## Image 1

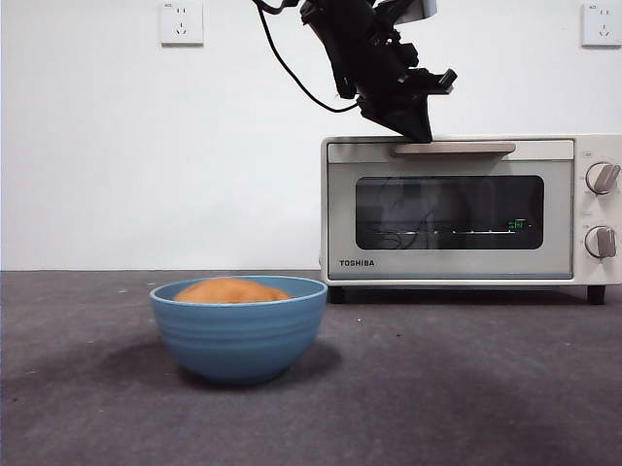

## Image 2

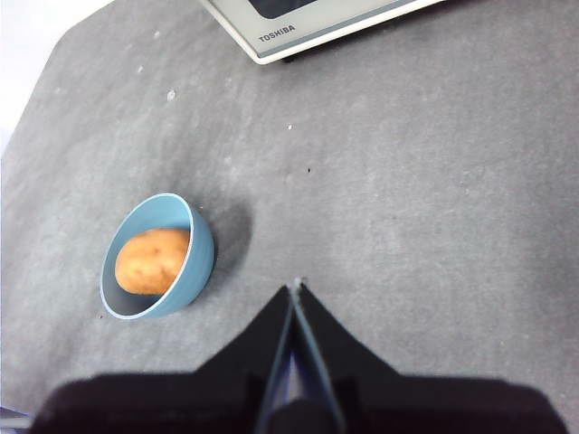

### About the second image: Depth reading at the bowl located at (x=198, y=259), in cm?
35

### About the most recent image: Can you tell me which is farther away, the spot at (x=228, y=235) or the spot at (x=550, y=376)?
spot at (x=228, y=235)

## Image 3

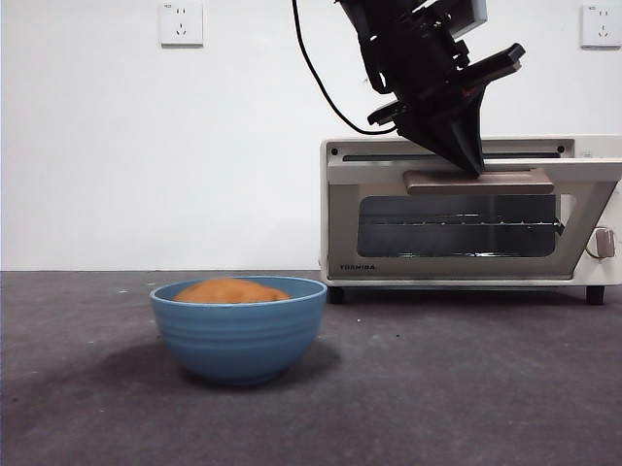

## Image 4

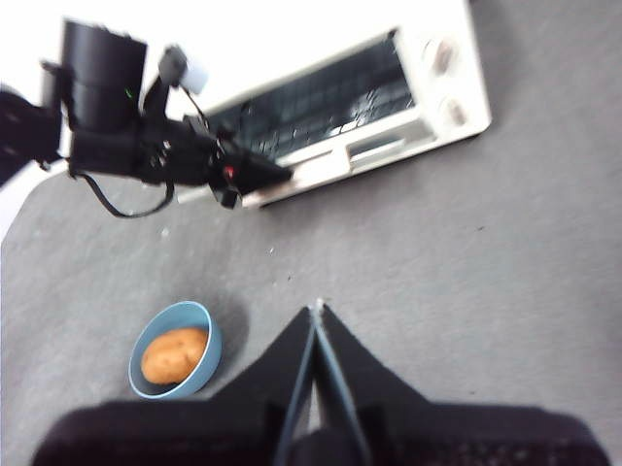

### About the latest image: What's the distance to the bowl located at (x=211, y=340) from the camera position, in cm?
51

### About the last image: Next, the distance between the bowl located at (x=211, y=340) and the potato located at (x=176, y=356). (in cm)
5

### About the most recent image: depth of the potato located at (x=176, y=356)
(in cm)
51

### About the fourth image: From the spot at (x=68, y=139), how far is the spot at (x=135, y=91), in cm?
7

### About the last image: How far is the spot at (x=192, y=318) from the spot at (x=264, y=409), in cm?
54

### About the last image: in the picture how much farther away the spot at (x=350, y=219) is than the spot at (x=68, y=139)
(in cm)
21

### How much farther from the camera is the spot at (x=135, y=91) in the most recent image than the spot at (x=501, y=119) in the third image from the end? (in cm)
10

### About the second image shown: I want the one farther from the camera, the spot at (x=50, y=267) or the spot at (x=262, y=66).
spot at (x=50, y=267)

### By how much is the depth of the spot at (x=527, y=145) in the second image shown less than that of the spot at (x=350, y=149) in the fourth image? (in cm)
30

